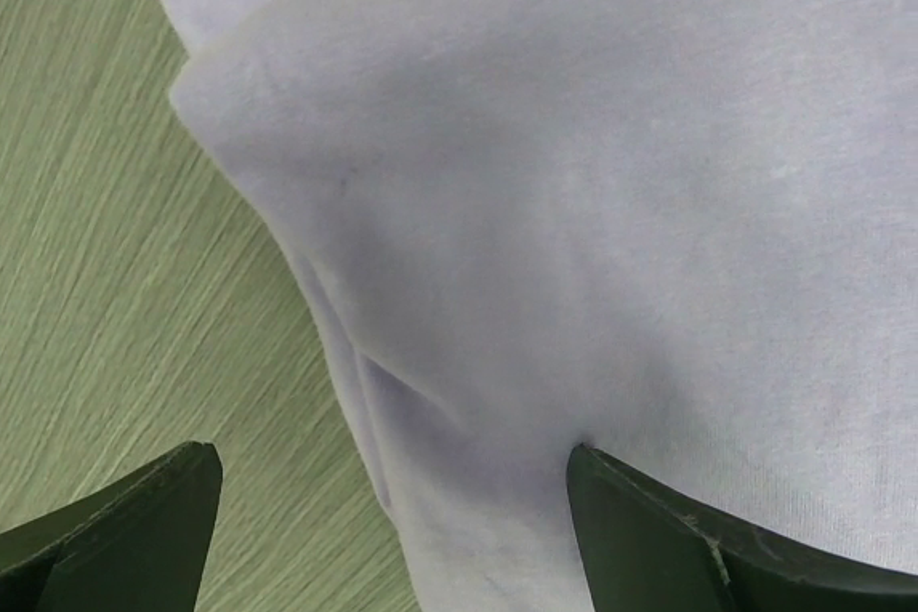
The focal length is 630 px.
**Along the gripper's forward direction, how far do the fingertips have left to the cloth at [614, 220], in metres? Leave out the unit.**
0.028

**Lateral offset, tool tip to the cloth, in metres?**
0.047 right

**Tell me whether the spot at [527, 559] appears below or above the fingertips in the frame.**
below

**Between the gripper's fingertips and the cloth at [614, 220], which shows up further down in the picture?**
the gripper's fingertips

